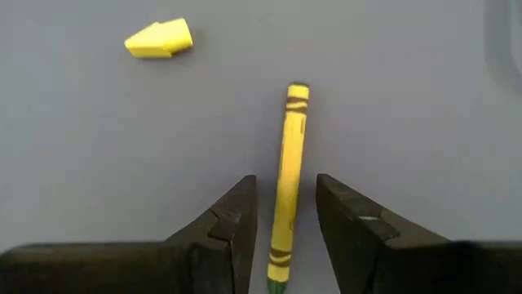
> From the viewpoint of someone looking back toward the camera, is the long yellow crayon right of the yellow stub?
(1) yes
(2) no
2
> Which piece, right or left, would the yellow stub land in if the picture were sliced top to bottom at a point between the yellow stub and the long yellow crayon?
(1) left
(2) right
1
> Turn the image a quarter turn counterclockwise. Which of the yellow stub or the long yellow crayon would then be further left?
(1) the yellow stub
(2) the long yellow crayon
1
